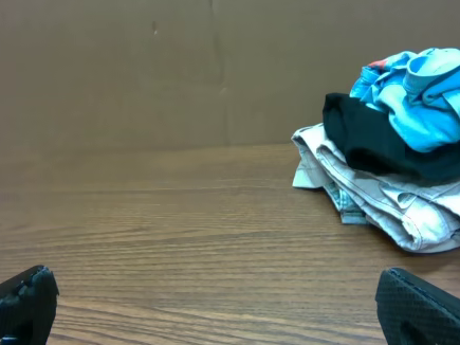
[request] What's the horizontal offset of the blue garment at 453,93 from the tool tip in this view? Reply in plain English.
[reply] The lateral shift required before the jaws line up with the blue garment at 453,93 is 207 millimeters to the right.
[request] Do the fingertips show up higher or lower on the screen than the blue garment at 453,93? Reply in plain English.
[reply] In the photo, the fingertips appear lower than the blue garment at 453,93.
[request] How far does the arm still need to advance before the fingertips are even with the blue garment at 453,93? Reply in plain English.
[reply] Looking down the gripper's axis, the fingertips are behind the blue garment at 453,93 by 226 millimeters.
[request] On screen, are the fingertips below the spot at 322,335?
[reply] No.
